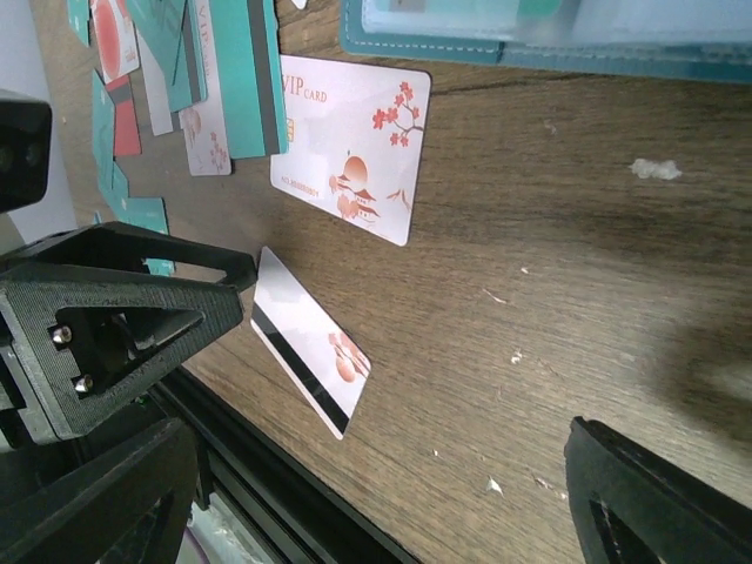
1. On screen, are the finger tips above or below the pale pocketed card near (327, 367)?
below
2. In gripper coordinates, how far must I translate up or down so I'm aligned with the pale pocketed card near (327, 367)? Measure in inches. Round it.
2 inches down
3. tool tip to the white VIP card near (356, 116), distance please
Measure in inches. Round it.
4 inches
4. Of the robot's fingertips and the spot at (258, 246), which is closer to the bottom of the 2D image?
the robot's fingertips
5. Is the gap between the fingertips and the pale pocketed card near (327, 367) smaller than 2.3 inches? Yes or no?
no
